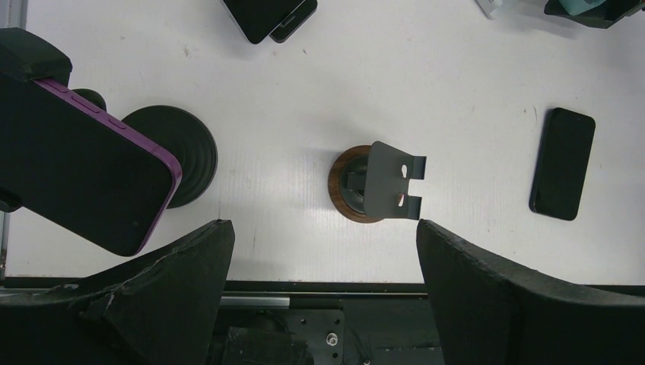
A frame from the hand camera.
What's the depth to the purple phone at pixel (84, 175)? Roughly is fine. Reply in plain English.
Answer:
The purple phone at pixel (84, 175) lies at roughly 15 cm from the camera.
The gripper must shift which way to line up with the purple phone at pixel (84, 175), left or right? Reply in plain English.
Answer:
With the gripper as reference, the purple phone at pixel (84, 175) sits to the left.
